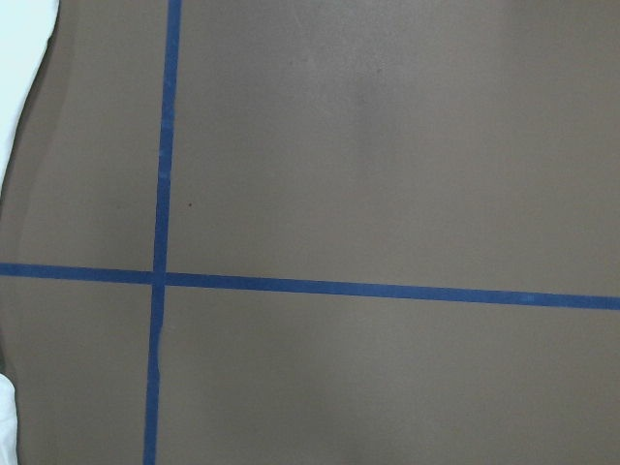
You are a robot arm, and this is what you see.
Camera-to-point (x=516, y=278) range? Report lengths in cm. 33.9
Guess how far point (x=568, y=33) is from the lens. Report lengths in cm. 33.3
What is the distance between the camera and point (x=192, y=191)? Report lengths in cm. 33.7
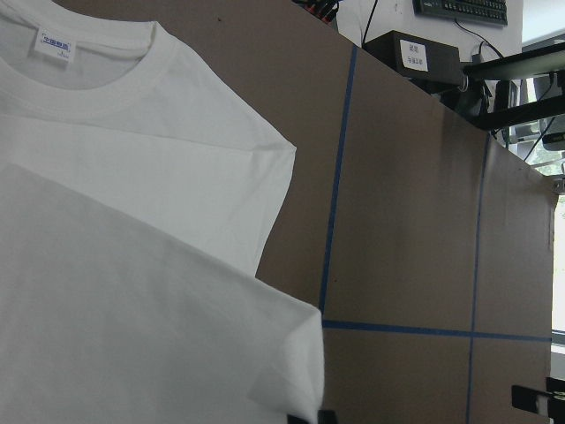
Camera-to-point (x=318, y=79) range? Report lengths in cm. 55.1
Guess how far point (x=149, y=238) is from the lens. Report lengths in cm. 29.4
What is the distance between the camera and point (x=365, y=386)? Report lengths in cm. 58.4
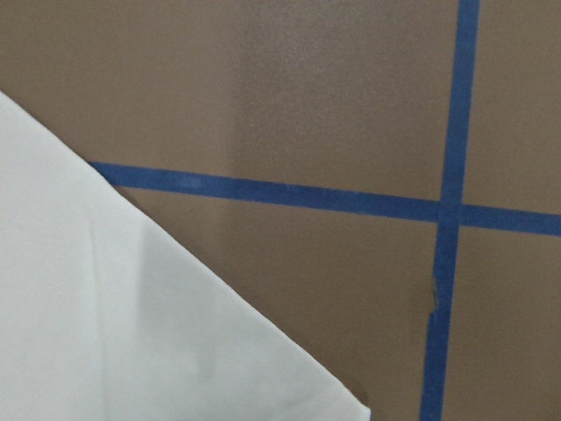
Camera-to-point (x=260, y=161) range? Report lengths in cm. 18.8
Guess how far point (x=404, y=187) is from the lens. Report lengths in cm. 18.8
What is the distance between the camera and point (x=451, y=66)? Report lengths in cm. 19.1
